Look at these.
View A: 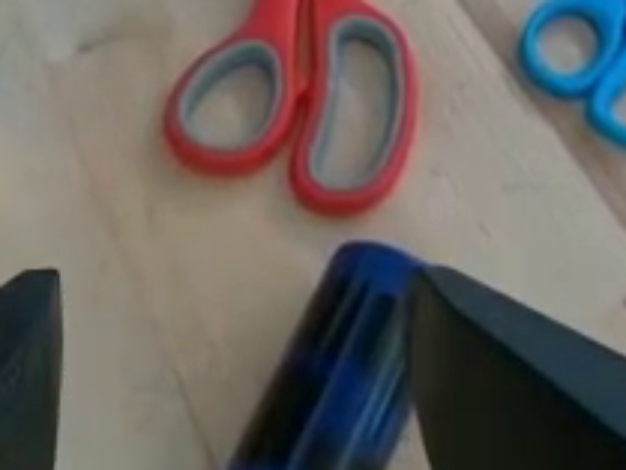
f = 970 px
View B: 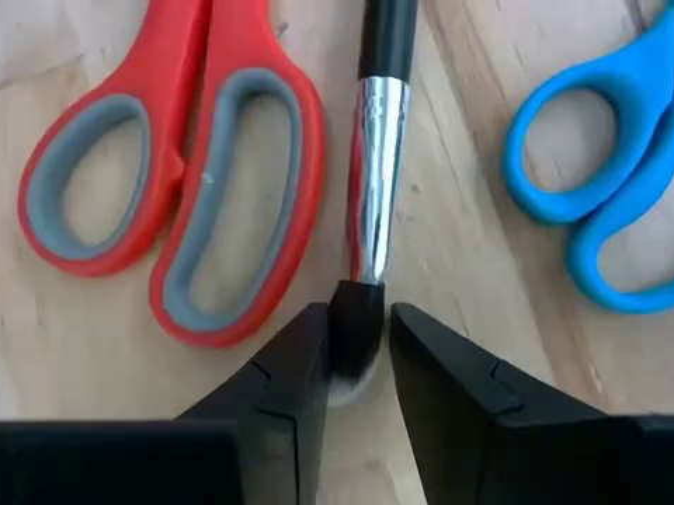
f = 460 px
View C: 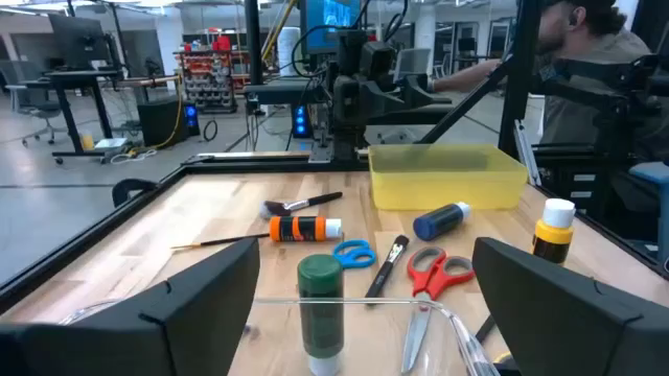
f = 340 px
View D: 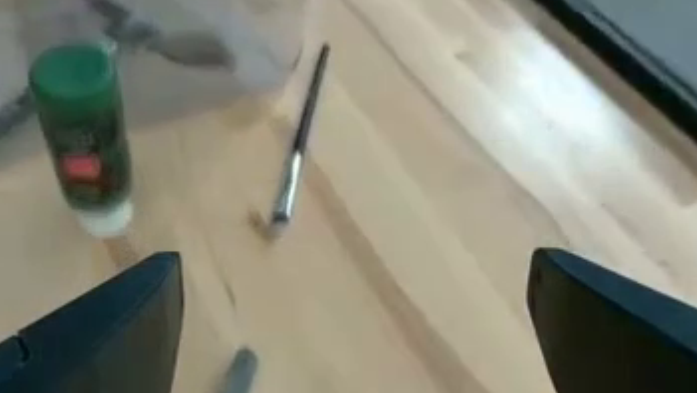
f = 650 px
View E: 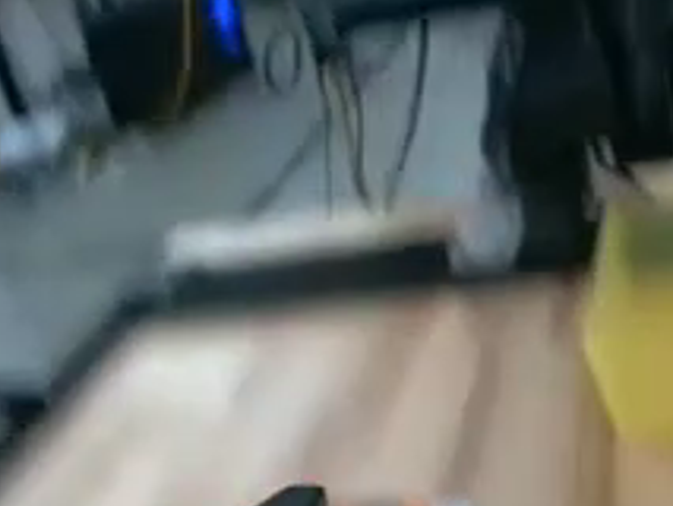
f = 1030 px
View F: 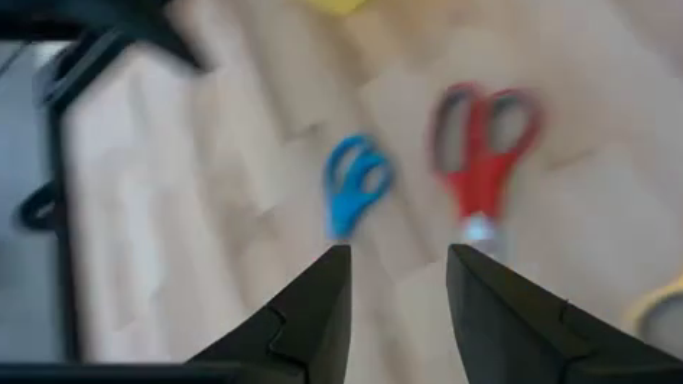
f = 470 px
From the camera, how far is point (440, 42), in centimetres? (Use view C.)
469.8 cm
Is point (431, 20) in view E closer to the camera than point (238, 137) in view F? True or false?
False
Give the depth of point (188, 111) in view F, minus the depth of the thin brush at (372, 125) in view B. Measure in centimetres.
40.3 cm
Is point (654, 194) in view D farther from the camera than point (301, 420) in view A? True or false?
True
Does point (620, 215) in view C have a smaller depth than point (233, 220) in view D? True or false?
False
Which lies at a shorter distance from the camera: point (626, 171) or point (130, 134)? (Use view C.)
Point (626, 171)
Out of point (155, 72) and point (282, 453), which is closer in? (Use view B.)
Point (282, 453)
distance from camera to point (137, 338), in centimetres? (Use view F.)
47.4 cm
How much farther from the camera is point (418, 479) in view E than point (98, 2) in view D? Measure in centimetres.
29.8 cm
